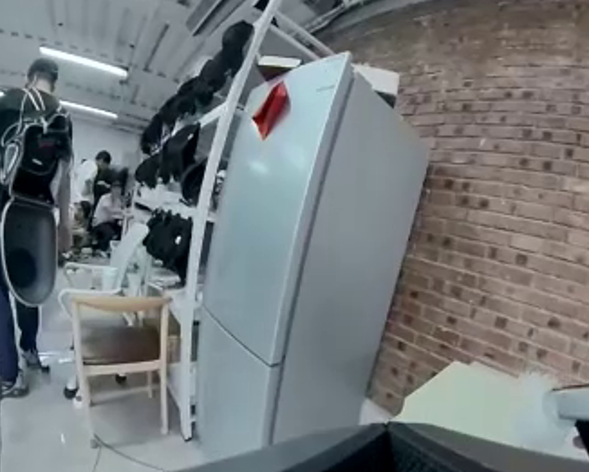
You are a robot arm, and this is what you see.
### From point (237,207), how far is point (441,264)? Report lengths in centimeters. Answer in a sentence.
That's roughly 77.2cm.

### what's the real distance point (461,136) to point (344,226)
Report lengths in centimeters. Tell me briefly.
approx 69.5cm

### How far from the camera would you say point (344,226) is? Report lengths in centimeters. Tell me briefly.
Around 78.3cm.

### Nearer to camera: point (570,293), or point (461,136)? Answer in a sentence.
That's point (570,293).

